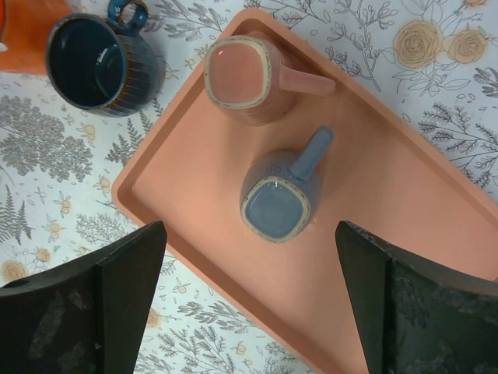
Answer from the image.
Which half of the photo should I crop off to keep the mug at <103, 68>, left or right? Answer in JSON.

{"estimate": "right"}

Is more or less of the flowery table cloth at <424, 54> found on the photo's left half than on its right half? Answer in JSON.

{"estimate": "less"}

